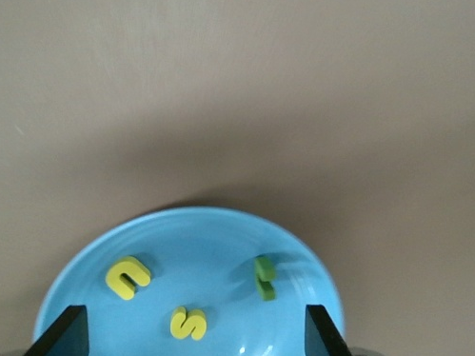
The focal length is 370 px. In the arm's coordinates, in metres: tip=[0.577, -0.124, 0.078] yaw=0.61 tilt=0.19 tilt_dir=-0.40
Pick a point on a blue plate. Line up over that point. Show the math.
Blue plate: pixel (197, 250)
Going straight down, the gripper lands at: (192, 241)
Offset right in the image ≈ 0.002 m
Offset up in the image ≈ -0.008 m
Image right, in the arm's axes = (cos(yaw), sin(yaw)) = (cos(0.61), sin(0.61)) = (0.820, 0.573)
Image up, in the arm's axes = (-sin(yaw), cos(yaw)) = (-0.573, 0.820)
Move = offset right * image right + offset up * image up = 0.002 * (0.820, 0.573) + (-0.008) * (-0.573, 0.820) = (0.006, -0.005) m
Target = tip + move = (0.577, -0.124) + (0.006, -0.005) = (0.583, -0.129) m
Length of the move = sqrt(0.006^2 + (-0.005)^2) = 0.008 m
Lined up before moving (within 0.02 m)? 0.008 < 0.02, so yes
